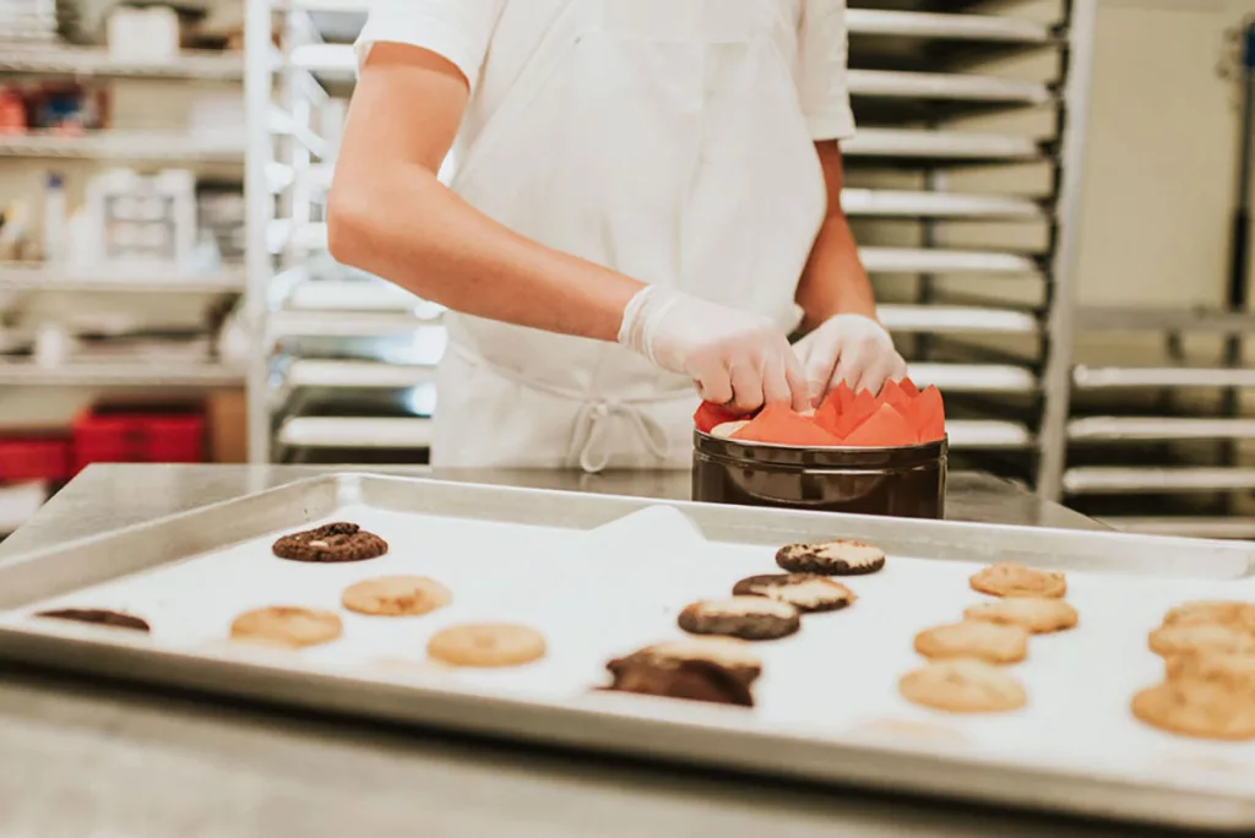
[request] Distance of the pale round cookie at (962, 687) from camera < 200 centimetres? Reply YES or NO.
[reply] YES
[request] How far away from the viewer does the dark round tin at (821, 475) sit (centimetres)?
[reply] 128.4 centimetres
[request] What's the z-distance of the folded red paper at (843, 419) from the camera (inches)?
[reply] 52.3 inches
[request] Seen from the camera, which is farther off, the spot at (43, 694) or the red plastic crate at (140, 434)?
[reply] the red plastic crate at (140, 434)
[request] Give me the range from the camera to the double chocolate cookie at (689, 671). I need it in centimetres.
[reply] 98.3 centimetres
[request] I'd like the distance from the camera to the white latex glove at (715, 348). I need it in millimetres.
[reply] 1447 millimetres
